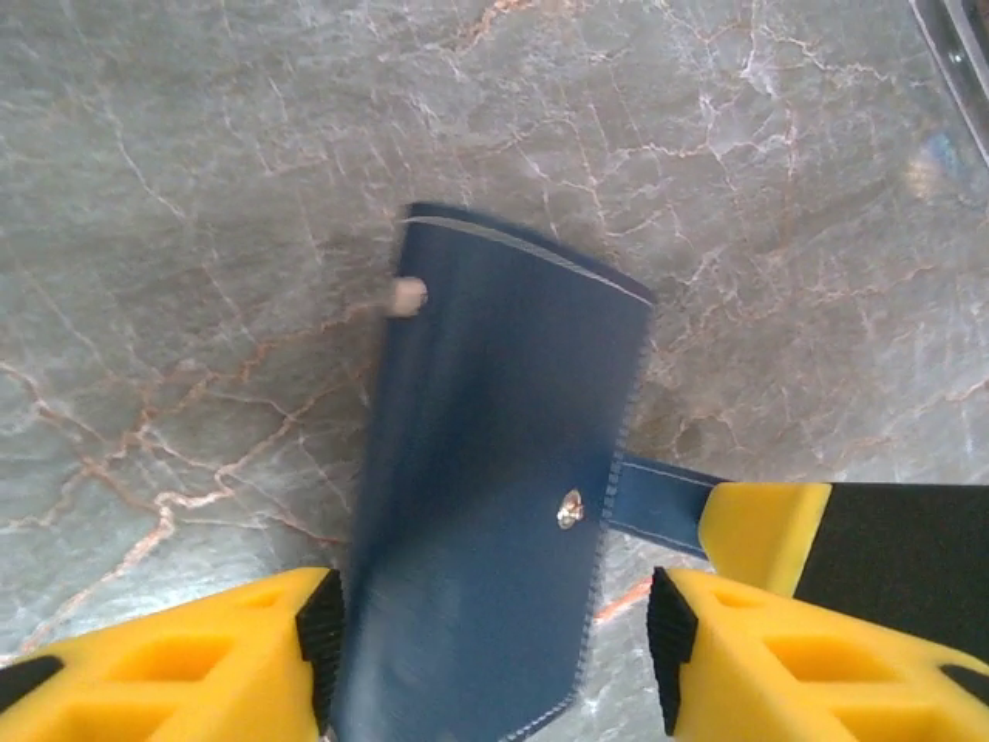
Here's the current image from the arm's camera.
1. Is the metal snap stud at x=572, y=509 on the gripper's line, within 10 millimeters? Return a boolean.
false
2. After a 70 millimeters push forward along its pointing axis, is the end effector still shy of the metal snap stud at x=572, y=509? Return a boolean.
false
